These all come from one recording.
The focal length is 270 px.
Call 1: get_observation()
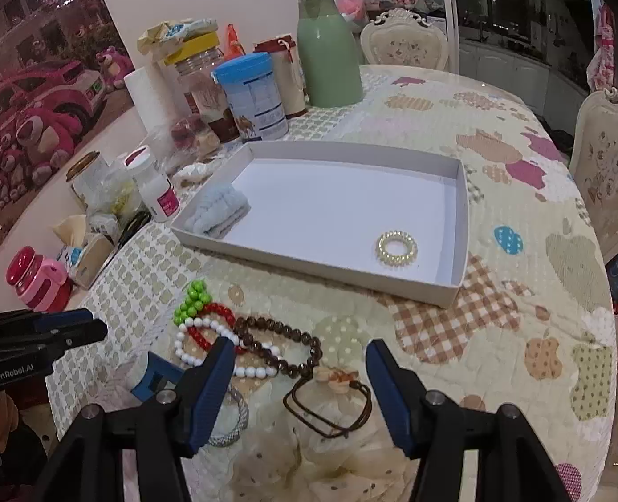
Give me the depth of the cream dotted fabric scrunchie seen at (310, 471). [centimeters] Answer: 13.4 centimeters
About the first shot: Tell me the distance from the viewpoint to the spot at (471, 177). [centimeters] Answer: 32.8 centimeters
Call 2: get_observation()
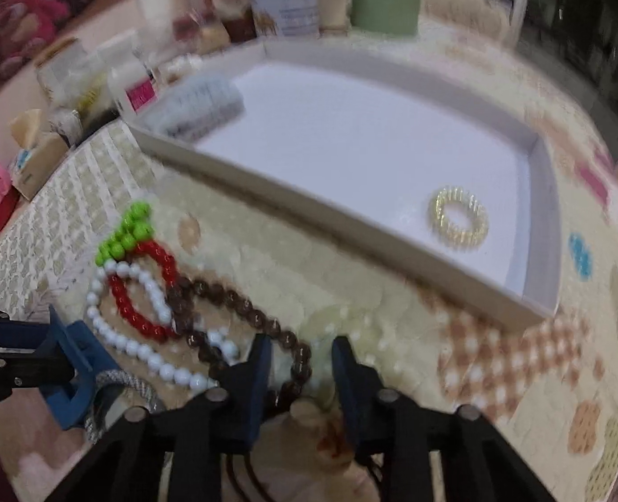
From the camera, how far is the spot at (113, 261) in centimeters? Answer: 13.9 centimeters
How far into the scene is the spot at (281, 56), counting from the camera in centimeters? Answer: 27.9 centimeters
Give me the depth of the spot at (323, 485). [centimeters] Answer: 7.2 centimeters
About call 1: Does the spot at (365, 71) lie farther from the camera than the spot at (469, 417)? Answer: yes
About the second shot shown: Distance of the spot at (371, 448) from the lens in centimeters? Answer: 6.1 centimeters
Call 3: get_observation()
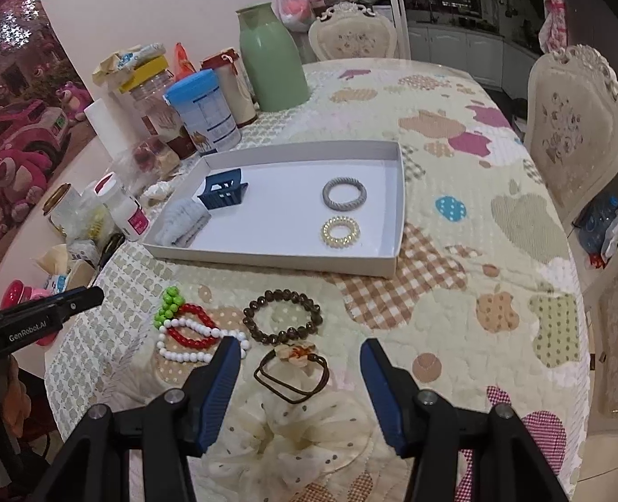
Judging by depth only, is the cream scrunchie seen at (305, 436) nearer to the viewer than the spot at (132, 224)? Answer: yes
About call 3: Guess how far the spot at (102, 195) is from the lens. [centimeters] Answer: 32.9 centimeters
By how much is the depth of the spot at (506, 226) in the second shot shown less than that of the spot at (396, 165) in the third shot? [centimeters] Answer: 20.9 centimeters
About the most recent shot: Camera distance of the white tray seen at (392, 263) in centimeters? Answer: 24.0 centimeters
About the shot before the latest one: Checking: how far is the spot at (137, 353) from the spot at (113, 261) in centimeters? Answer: 6.2 centimeters
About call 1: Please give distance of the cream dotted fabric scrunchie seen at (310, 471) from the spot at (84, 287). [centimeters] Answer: 42.9 centimeters
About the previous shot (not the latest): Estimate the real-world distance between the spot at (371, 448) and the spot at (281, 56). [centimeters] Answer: 37.6 centimeters
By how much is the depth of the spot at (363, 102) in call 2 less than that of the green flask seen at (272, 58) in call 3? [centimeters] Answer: 26.7 centimeters
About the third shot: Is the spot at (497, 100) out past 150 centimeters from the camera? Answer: yes
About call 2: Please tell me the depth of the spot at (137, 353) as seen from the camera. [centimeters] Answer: 11.7 centimeters
